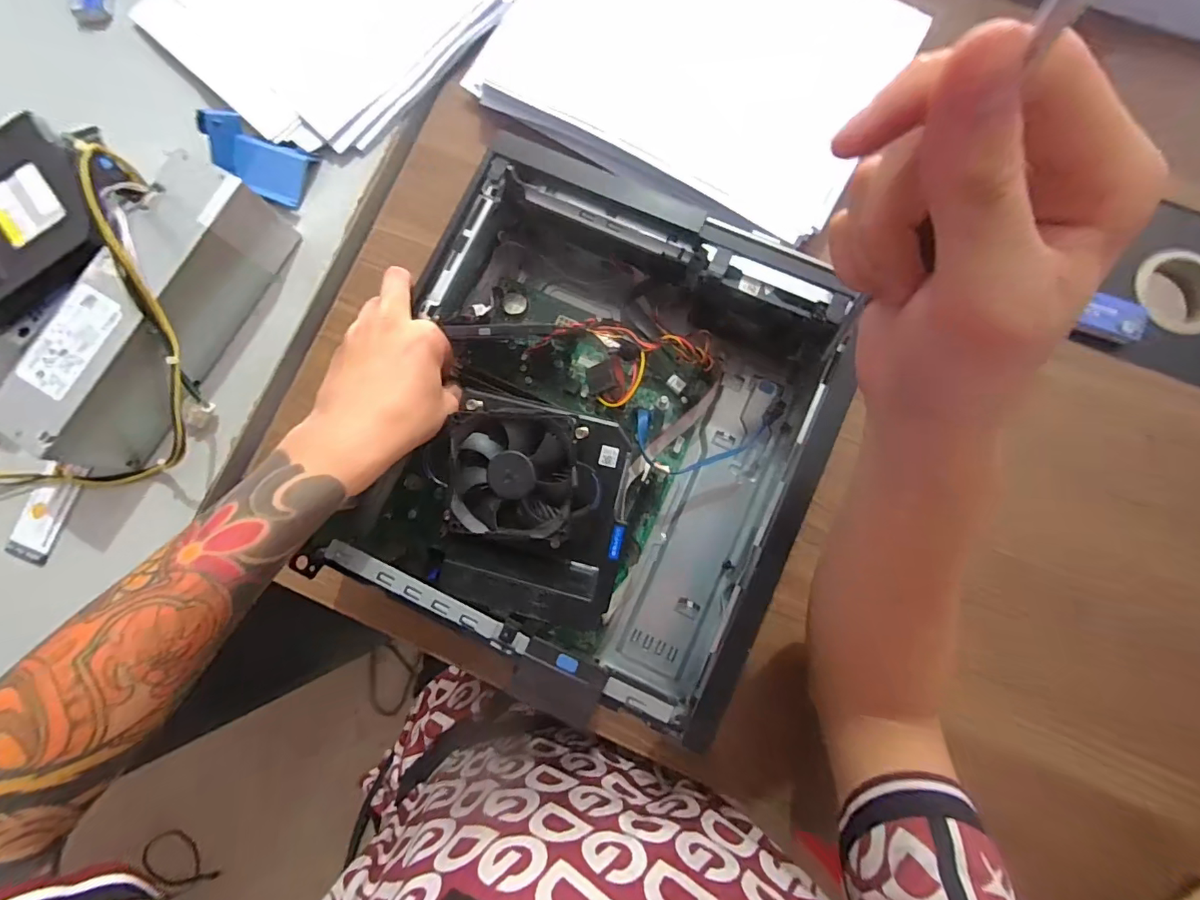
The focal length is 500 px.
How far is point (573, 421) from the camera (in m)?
0.32
